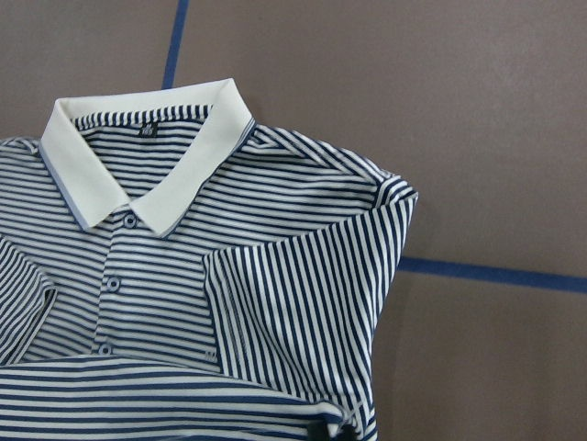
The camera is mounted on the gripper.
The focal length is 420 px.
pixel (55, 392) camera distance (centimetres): 27.1
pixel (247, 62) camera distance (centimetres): 34.5
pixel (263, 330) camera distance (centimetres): 28.5
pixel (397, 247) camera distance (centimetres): 27.0
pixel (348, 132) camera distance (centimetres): 31.6
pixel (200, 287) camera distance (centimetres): 31.3
